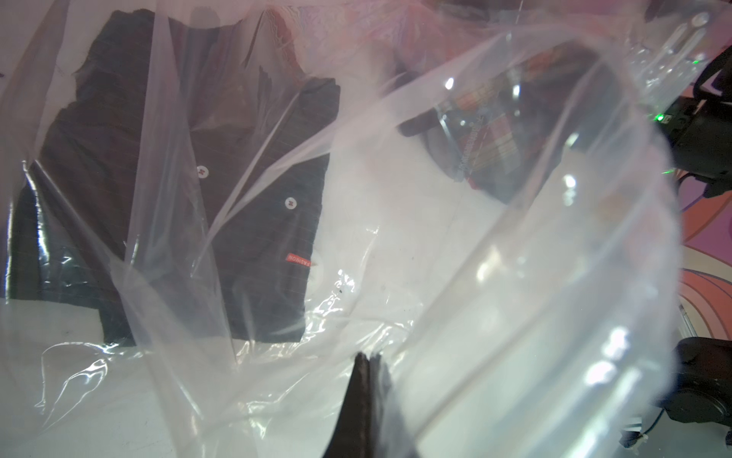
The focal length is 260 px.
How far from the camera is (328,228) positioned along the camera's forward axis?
0.891 ft

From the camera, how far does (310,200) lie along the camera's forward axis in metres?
0.264

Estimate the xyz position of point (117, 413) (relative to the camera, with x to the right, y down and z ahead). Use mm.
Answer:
(-187, 132, 191)

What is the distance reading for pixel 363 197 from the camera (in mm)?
299

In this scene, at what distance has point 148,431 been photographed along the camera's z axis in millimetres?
196

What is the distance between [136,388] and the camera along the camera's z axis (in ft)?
0.642

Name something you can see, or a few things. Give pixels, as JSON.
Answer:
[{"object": "dark shirt", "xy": [237, 191]}]

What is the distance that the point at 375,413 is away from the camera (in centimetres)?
6.7

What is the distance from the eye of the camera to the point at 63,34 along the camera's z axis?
235 millimetres

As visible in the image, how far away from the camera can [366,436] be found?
62 mm
